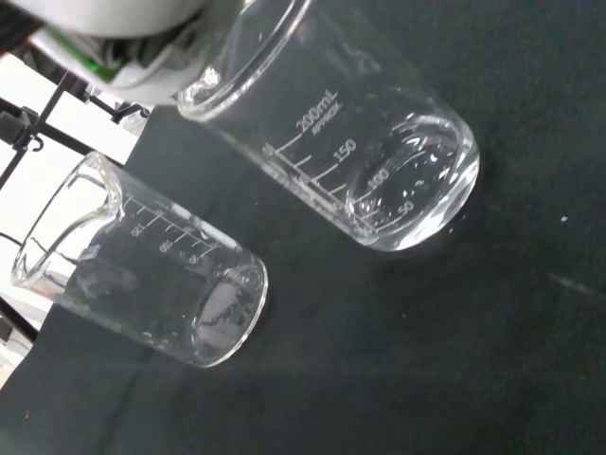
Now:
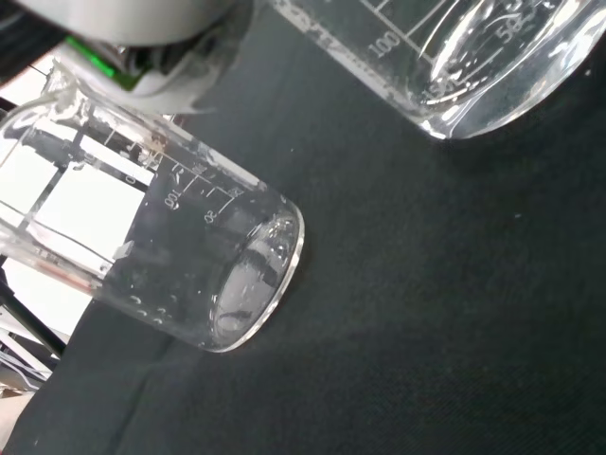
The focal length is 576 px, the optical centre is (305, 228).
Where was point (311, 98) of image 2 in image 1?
hidden
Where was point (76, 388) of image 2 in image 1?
[61, 374]
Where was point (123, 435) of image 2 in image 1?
[119, 421]
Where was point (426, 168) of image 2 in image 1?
[354, 261]
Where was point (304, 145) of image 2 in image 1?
[267, 204]
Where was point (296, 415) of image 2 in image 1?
[263, 423]
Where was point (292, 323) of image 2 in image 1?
[258, 356]
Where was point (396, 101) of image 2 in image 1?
[337, 225]
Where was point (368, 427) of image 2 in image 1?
[310, 436]
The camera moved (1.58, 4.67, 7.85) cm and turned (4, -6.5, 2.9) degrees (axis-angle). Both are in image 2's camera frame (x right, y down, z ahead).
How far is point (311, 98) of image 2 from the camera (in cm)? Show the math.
Same point in image 1: hidden, so can't triangulate
Estimated depth ≈ 28.3 cm
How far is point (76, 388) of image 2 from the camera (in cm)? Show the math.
Same point in image 1: (61, 374)
Lens distortion: small
With the camera's turn undone = (61, 374) rotated by (-4, 6.5, -2.9) degrees = (139, 421)
Shift in x = 139 - 76 = 63 px
Pixels from centre = 139 - 305 = -166 px
Depth = (focal length × move right - pixels from centre × move ahead) / shift = (576 × 1.58 - (-166) × 7.85) / 63 = (910.08 - (-1303.1)) / 63 = 2213.18 / 63 = 35.1 cm
